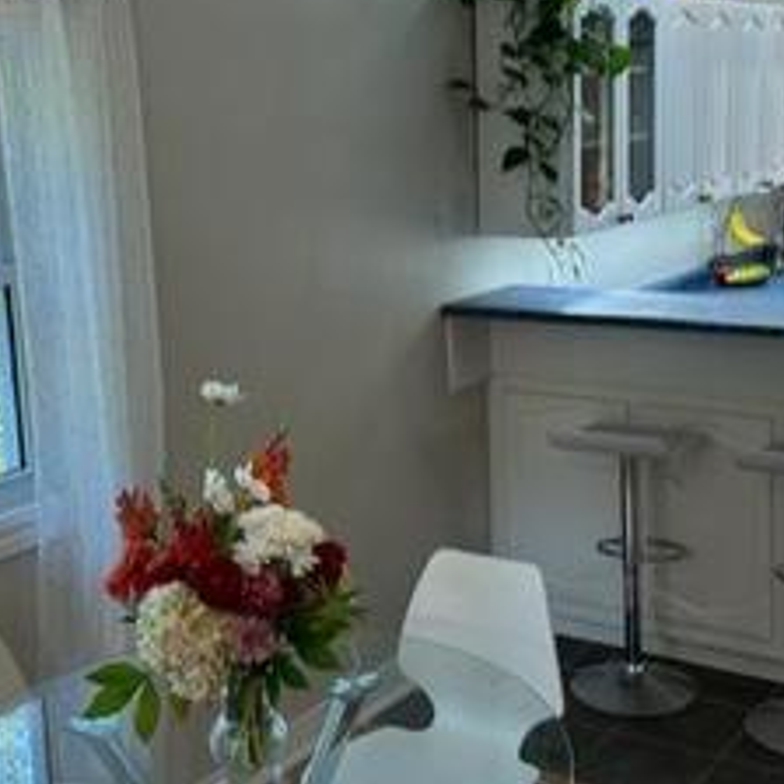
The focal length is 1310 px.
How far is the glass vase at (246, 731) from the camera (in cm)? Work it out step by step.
Opposite edges: (252, 688), (252, 771)
Actual span: about 12.4 cm
Apparent span = 771 - 688 = 83 px
Depth = focal length * actual span / apparent span = 1310 * 12.4 / 83 = 195.7 cm
